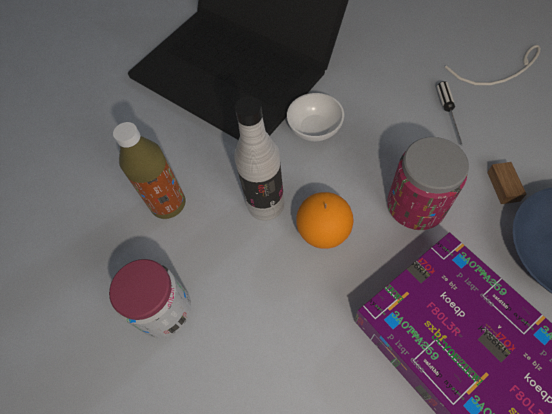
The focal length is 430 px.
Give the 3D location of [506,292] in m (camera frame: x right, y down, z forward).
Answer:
(0.289, 0.107, 0.540)

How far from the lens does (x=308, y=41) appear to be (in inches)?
31.41

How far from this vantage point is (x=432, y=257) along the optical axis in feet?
1.863

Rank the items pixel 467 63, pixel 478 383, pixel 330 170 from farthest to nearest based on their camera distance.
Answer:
1. pixel 467 63
2. pixel 330 170
3. pixel 478 383

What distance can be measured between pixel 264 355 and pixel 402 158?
327 mm

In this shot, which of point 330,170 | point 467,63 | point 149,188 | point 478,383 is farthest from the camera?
point 467,63

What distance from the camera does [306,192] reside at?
695 millimetres

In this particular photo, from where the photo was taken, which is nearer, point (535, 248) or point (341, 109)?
point (535, 248)

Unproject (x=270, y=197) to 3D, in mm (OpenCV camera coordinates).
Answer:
(-8, -13, 616)

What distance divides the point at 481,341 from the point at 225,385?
0.326 meters

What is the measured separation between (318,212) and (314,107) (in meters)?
0.251

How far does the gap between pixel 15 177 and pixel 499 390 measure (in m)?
0.797

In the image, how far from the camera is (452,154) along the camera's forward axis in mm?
565

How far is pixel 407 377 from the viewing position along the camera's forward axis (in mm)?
539

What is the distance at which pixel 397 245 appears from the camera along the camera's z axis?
0.641 metres

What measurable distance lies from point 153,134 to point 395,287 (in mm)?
493

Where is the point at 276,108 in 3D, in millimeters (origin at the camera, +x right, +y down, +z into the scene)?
(1, -175, 766)

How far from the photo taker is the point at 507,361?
502 millimetres

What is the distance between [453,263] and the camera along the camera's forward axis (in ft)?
1.845

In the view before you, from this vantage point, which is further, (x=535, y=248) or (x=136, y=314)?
(x=535, y=248)

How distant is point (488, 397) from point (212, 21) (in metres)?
0.814

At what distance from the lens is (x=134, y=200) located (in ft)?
2.326
